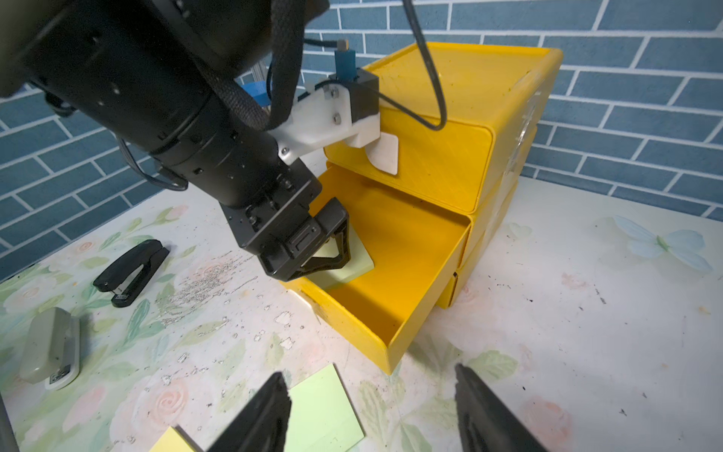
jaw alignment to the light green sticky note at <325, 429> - 1.8 in to the left; 7.4 in down
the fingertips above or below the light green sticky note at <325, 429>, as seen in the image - above
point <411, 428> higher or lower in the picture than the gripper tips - lower
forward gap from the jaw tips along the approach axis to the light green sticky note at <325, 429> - 3.3 in
